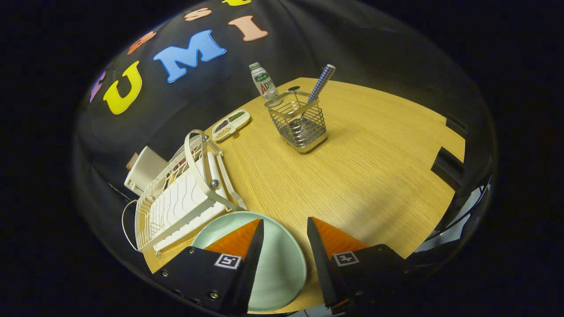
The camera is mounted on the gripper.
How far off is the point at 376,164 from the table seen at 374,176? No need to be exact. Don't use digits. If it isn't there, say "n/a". twenty-six millimetres
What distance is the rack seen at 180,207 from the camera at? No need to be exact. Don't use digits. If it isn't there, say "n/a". two hundred eighty-eight millimetres
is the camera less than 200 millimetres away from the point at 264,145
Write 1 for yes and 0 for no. 0
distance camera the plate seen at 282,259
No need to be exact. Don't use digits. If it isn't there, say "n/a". one hundred forty-five millimetres
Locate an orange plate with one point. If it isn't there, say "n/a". n/a
